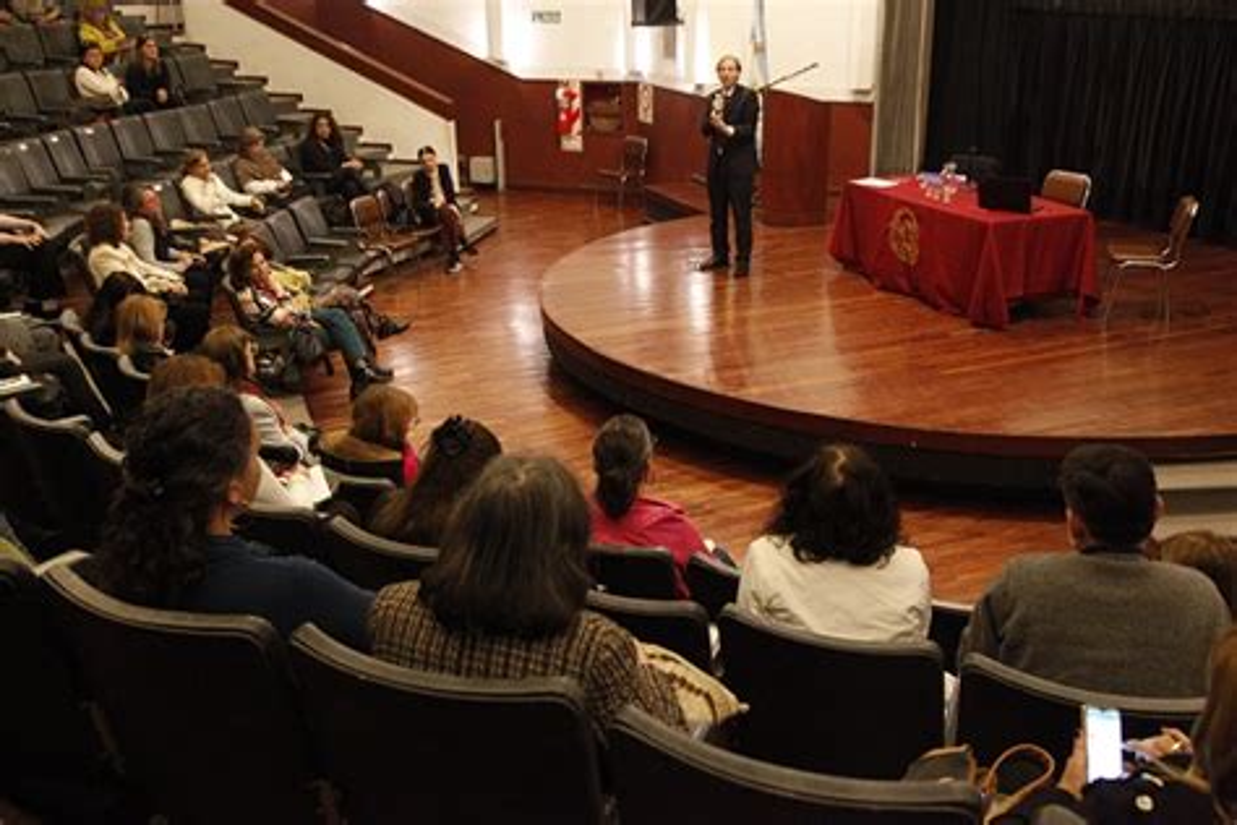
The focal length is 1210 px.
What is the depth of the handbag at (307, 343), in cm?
607.8
